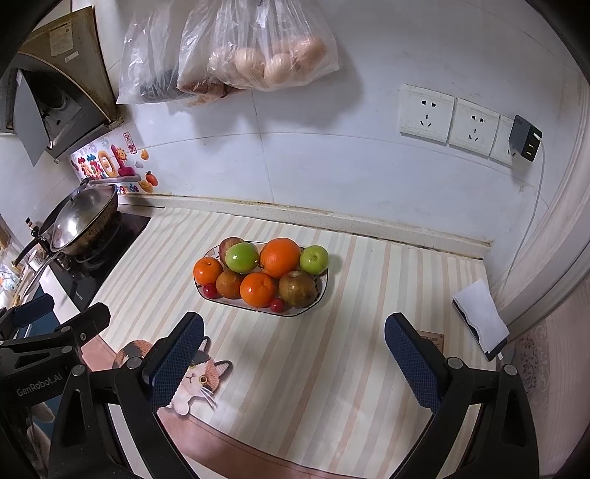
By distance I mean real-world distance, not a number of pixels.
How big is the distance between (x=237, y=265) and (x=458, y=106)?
46.5 cm

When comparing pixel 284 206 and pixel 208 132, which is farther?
pixel 284 206

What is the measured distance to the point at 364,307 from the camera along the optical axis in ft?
1.296

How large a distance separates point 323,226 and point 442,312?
32.8 centimetres

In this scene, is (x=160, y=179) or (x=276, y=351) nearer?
(x=276, y=351)

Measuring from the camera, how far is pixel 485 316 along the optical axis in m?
0.317

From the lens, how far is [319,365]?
1.105 ft

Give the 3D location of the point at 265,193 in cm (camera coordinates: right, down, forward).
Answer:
(-6.7, -13.6, 53.0)

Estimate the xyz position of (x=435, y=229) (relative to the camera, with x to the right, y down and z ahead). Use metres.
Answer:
(0.314, -0.047, 0.438)

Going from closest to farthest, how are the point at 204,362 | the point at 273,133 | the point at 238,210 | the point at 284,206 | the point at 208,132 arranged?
the point at 204,362 → the point at 273,133 → the point at 208,132 → the point at 284,206 → the point at 238,210

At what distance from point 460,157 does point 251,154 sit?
416 millimetres

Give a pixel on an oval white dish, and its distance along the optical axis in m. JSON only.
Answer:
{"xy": [322, 294], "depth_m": 0.394}

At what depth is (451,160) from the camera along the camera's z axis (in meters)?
0.311

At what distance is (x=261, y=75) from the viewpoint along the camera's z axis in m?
0.243

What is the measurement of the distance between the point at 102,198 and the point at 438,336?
3.049 ft

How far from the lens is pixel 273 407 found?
29.6cm

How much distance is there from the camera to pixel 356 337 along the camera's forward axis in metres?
0.361

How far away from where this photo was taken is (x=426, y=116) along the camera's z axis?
27.2cm

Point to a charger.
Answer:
[523,139]
